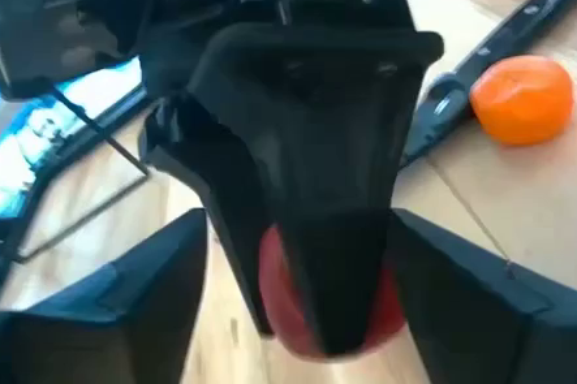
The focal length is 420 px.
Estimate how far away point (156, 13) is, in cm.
11.9
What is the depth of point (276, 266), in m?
0.110
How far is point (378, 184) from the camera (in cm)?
9.7
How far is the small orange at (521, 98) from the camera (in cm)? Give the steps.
Actual size ≈ 4.2 cm
Edge pixels: (521, 56), (521, 143)
Size in the image = 143 - 56 = 87 px
Distance = focal length * actual size / size in the image = 420 * 4.2 / 87 = 20.3 cm
